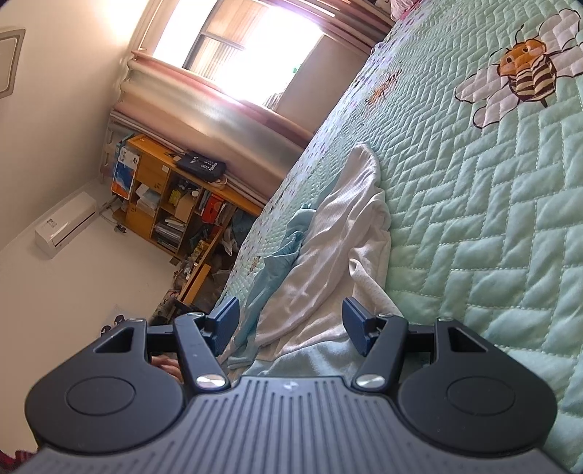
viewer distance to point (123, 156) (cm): 220
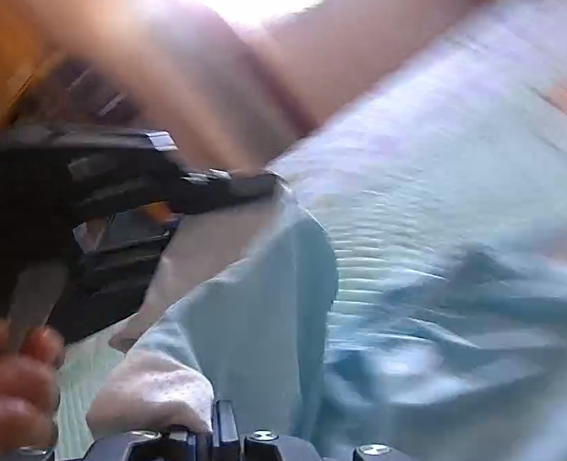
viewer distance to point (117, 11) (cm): 216
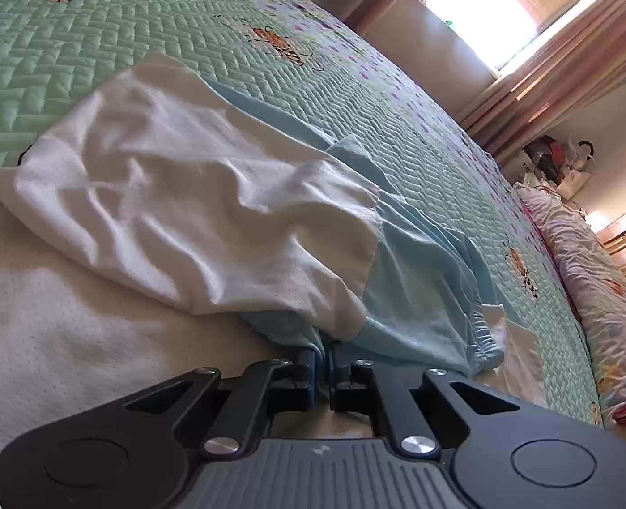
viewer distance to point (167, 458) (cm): 5
